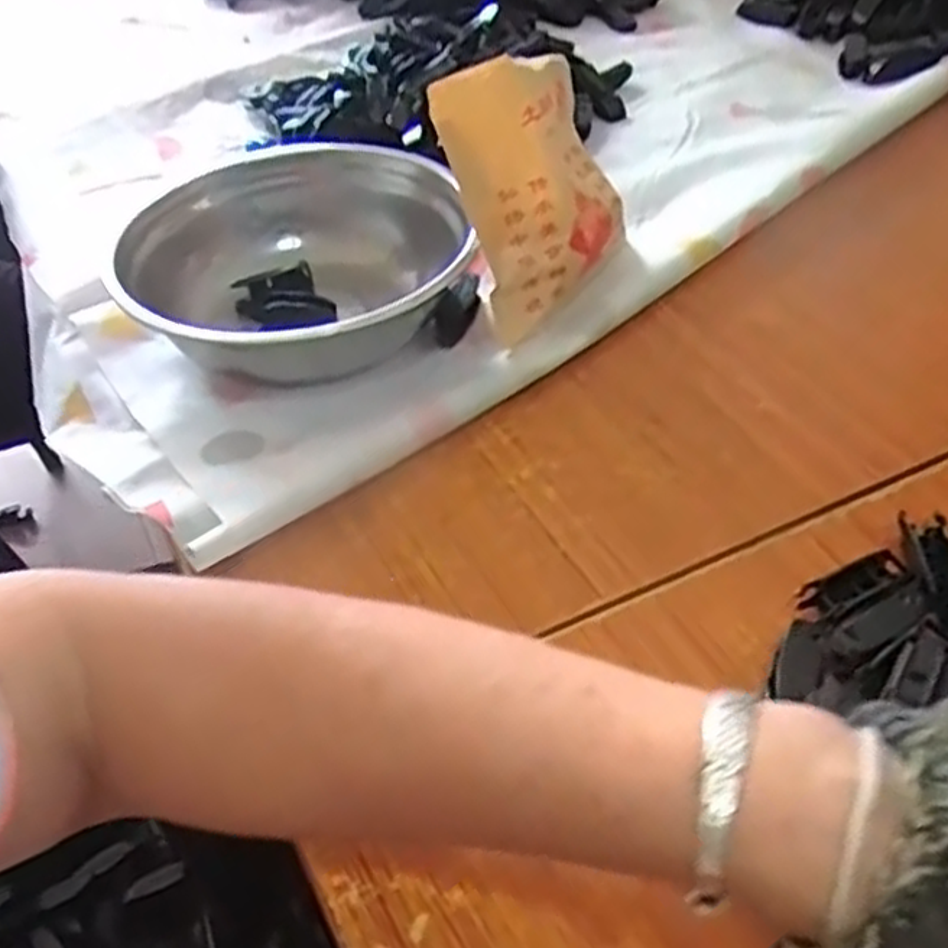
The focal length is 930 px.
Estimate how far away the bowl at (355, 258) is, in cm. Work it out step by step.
Endpoints: (107, 265), (472, 262)
Real span ~ 21.1 cm
Span in the image = sqrt((472 - 107)**2 + (265 - 262)**2) = 365 px
Distance = focal length * real span / span in the image = 930 * 21.1 / 365 = 53.8 cm
